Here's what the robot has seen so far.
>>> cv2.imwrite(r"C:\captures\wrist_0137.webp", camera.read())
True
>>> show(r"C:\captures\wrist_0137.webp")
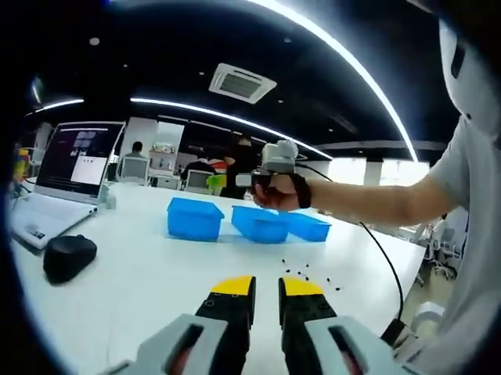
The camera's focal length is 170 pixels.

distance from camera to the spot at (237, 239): 0.36 m
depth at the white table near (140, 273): 0.15 m
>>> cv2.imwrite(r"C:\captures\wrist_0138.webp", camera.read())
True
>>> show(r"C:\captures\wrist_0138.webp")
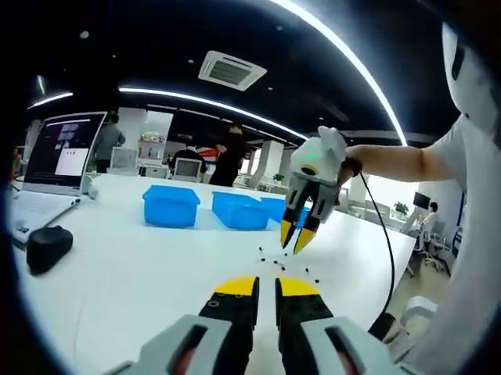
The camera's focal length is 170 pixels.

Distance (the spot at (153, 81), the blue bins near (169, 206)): 3.78 m
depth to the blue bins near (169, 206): 0.28 m
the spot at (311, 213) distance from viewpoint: 0.26 m
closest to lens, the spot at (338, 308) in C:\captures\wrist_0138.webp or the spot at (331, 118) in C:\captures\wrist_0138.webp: the spot at (338, 308) in C:\captures\wrist_0138.webp
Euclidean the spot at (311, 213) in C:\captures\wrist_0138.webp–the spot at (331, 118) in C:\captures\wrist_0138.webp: 3.92 m
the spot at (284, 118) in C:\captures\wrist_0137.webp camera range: 3.46 m
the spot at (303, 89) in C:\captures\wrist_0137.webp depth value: 2.21 m
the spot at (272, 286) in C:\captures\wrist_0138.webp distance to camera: 0.18 m
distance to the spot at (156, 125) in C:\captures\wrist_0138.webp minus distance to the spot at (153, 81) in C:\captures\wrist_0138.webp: 0.90 m
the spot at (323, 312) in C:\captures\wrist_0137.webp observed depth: 0.07 m
